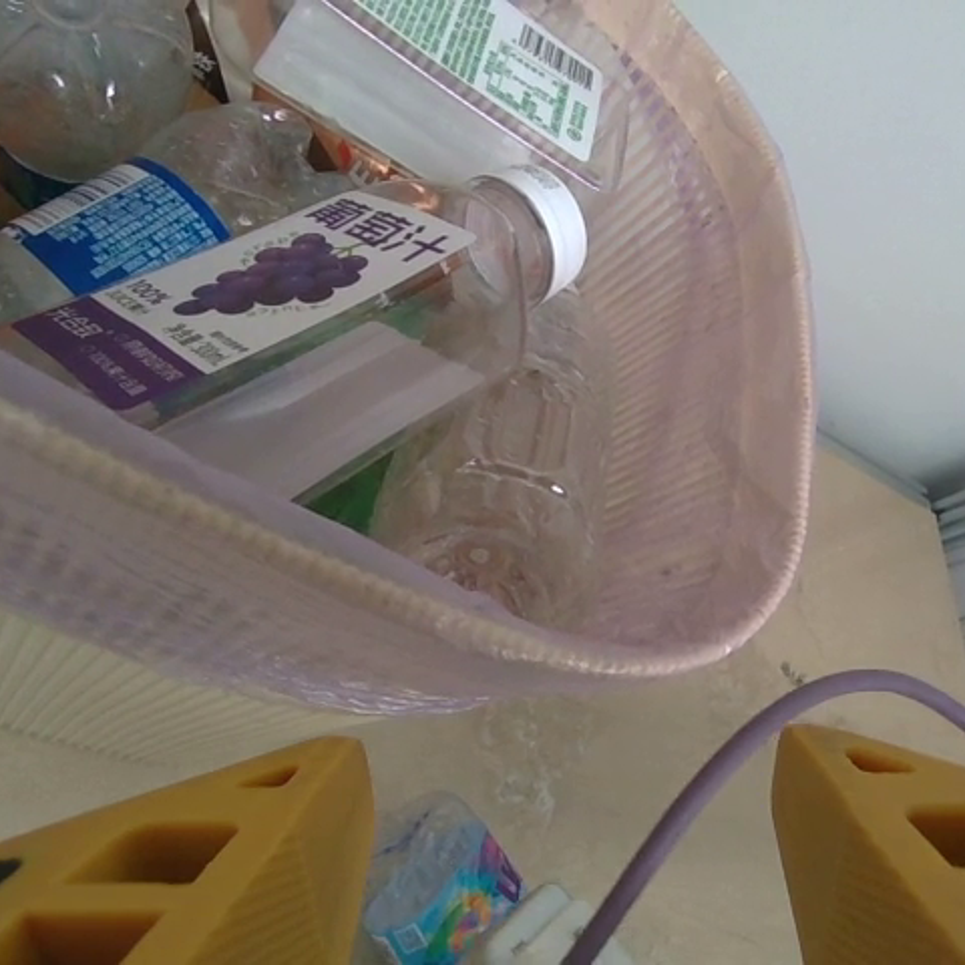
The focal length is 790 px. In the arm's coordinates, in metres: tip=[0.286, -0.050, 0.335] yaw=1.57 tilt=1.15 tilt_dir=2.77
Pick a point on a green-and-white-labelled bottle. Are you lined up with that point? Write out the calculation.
Green-and-white-labelled bottle: at (457, 81)
Going straight down, the gripper lands at: (60, 899)
Offset right in the image ≈ -0.004 m
Offset up in the image ≈ 0.199 m
Image right, in the arm's axes = (cos(yaw), sin(yaw)) = (cos(1.57), sin(1.57)) = (0.001, 1.000)
Image up, in the arm's axes = (-sin(yaw), cos(yaw)) = (-1.000, 0.001)
Move = offset right * image right + offset up * image up = -0.004 * (0.001, 1.000) + 0.199 * (-1.000, 0.001) = (-0.199, -0.004) m
Goal = tip + move = (0.286, -0.050) + (-0.199, -0.004) = (0.087, -0.054) m
Distance to move = sqrt((-0.199)^2 + (-0.004)^2) = 0.199 m
Lined up (within 0.02 m)? 0.199 >= 0.02, so no
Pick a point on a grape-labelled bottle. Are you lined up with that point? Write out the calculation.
Grape-labelled bottle: at (266, 282)
Going straight down, the gripper lands at: (60, 899)
Offset right in the image ≈ -0.035 m, after correcting for the viewing angle (in raw pixels, the point is right of the landing spot)
Offset up in the image ≈ 0.113 m
Image right, in the arm's axes = (cos(yaw), sin(yaw)) = (cos(1.57), sin(1.57)) = (0.001, 1.000)
Image up, in the arm's axes = (-sin(yaw), cos(yaw)) = (-1.000, 0.001)
Move = offset right * image right + offset up * image up = -0.035 * (0.001, 1.000) + 0.113 * (-1.000, 0.001) = (-0.113, -0.035) m
Goal = tip + move = (0.286, -0.050) + (-0.113, -0.035) = (0.173, -0.085) m
Distance to move = sqrt((-0.113)^2 + (-0.035)^2) = 0.118 m
Lined up (within 0.02 m)? 0.118 >= 0.02, so no
